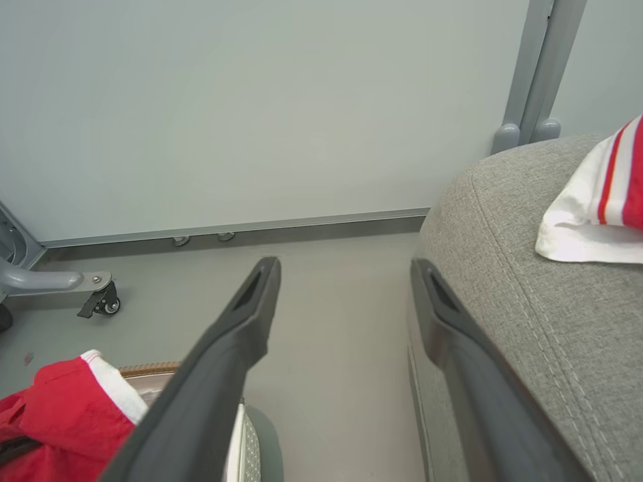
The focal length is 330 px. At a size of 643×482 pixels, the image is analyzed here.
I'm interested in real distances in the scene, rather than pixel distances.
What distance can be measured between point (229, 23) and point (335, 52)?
0.14 m

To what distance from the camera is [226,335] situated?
79 mm

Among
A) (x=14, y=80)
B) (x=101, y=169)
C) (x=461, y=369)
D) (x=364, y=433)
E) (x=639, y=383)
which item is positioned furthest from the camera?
(x=101, y=169)

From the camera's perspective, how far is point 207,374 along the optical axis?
69mm

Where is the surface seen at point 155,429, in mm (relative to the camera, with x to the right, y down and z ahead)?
(-29, 33, 58)

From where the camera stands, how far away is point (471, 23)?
1.380ft

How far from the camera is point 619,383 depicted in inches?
5.25

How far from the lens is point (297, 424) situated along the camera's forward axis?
45.1 cm

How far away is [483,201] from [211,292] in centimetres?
54.1

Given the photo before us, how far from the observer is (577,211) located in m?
0.18

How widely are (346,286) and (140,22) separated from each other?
0.51m

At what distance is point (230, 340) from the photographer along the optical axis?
0.08 m

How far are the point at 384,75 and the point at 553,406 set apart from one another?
452 millimetres

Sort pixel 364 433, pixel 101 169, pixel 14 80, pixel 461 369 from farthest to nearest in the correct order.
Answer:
pixel 101 169 > pixel 14 80 > pixel 364 433 > pixel 461 369

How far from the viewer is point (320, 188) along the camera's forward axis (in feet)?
1.98

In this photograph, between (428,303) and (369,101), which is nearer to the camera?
(428,303)

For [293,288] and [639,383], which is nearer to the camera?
[639,383]

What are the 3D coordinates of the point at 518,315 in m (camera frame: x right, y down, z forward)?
(0.112, 0.043, 0.181)

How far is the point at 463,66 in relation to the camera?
0.46 metres

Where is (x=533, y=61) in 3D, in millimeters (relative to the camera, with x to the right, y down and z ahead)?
(304, -258, 449)

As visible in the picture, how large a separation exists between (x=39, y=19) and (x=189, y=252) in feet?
1.51

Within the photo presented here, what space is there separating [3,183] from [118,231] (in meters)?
0.21

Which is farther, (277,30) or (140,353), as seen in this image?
(140,353)
